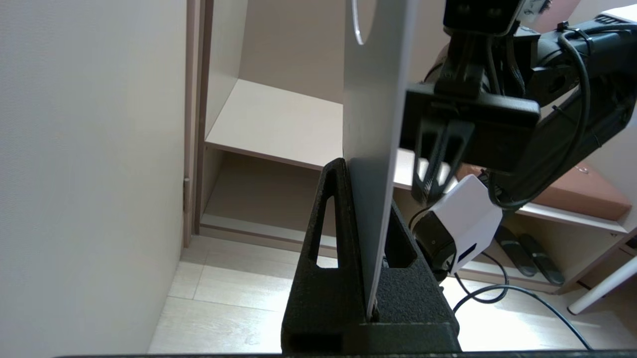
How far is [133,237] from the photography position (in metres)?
0.605

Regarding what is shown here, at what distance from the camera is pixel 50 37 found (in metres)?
0.317

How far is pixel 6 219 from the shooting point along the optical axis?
11.73 inches

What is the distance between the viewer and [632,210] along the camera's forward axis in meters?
1.150

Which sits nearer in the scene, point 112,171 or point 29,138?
point 29,138

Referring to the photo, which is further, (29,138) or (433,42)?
(433,42)

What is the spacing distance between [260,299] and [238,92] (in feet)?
2.420

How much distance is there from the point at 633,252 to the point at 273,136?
1.418 metres

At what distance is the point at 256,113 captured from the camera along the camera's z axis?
1120 millimetres

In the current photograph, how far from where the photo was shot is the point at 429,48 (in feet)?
3.692

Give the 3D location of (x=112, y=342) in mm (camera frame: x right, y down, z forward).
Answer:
(-375, 291, 578)

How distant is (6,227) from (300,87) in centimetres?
114.5

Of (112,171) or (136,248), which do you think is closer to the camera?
(112,171)

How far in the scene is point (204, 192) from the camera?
3.514ft

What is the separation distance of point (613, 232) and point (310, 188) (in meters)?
1.156

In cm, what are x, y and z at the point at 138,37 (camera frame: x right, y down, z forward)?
(-27.6, -22.3, 48.9)

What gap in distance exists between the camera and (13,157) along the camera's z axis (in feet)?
0.973

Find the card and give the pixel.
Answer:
(373, 119)
